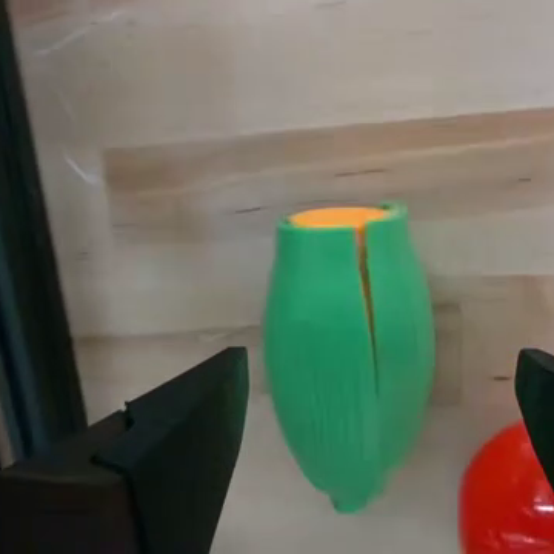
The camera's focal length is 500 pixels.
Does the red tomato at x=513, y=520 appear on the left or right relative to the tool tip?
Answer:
It's right for the red tomato at x=513, y=520.
